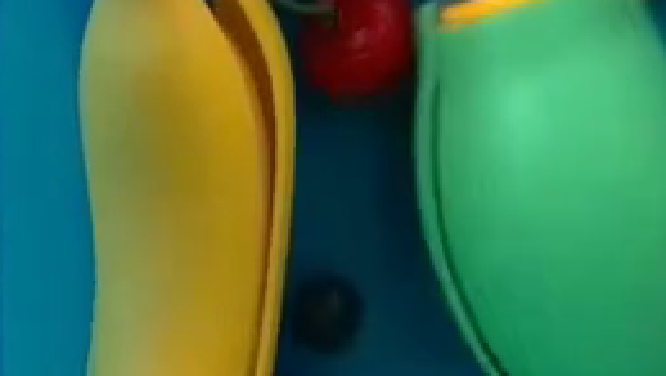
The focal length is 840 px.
[request] What distance separates the green fruit at (x=579, y=215) from the camera (cm)? Roughly is fine. Answer in JSON.
[reply] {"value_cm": 13}
[request] What's the z-distance of the yellow banana at (x=181, y=215) from the camera (cm)? Roughly is fine. Answer in JSON.
[reply] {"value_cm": 13}
[request] Tell me the distance from the camera to the small red fruit at (x=361, y=34). [cm] Roughly is fine. Answer in JSON.
[reply] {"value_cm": 15}
[request] the depth at pixel (x=291, y=101) (cm)? Roughly is fine. Answer in JSON.
[reply] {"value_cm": 14}
